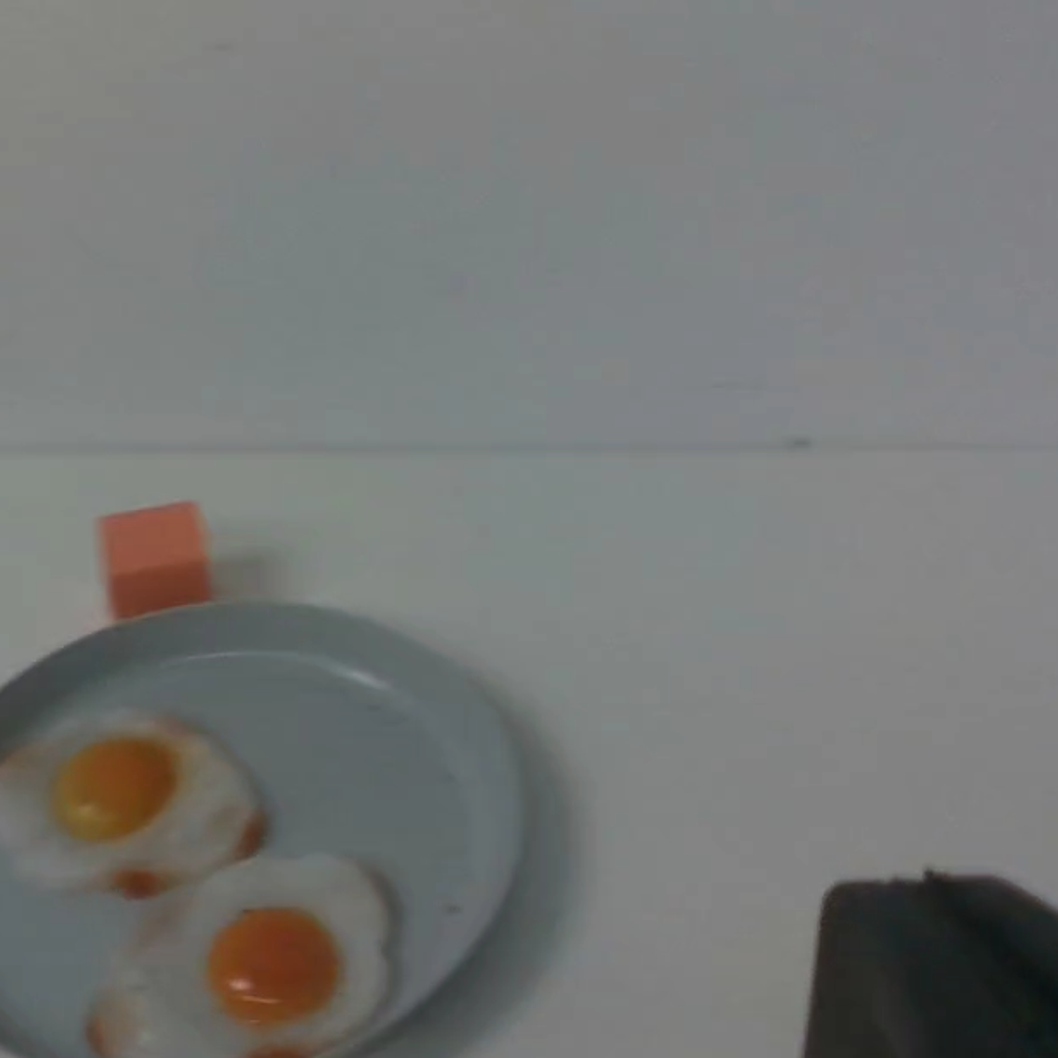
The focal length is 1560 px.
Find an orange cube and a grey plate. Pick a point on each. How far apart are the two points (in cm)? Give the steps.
Orange cube: at (152, 538), depth ≈ 54.9 cm
Grey plate: at (359, 728), depth ≈ 51.6 cm
Gap across the image ≈ 9.6 cm
Depth gap = 54.9 - 51.6 = 3.3 cm
Total distance = √(gap across the image² + depth gap²) = √(9.6² + 3.3²) = 10.2 cm
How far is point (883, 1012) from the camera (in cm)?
9.3
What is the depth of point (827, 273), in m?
0.566
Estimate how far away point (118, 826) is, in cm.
48.1
